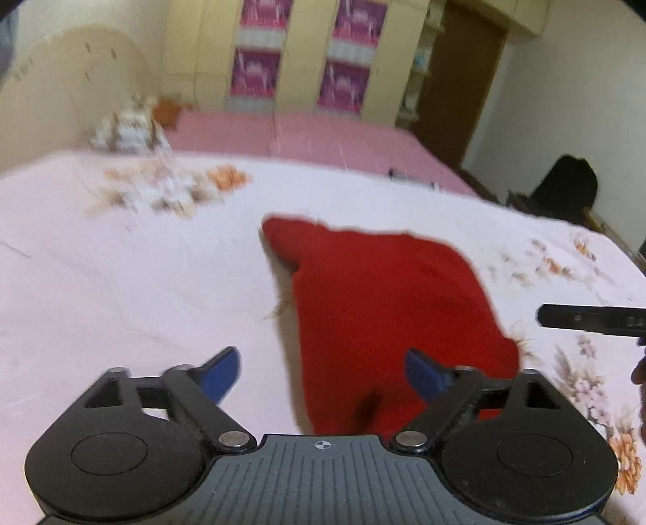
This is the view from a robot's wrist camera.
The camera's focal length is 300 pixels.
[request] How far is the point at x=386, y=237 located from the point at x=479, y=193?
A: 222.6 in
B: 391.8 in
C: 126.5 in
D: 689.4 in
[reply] C
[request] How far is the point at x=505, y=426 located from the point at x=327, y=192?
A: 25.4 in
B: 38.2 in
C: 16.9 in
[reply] C
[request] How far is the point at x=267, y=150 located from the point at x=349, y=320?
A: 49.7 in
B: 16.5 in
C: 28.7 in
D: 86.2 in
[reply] A
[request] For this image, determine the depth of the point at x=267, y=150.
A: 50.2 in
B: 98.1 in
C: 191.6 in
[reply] A
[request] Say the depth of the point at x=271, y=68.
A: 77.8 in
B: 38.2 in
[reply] A
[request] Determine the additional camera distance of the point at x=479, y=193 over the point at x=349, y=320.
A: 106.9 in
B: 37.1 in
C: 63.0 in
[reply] A
